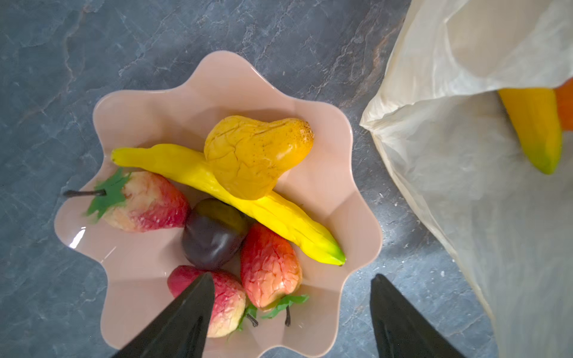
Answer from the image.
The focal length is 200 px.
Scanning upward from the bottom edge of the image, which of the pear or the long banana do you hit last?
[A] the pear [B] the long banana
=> [A] the pear
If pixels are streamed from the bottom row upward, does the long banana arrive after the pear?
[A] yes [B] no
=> [B] no
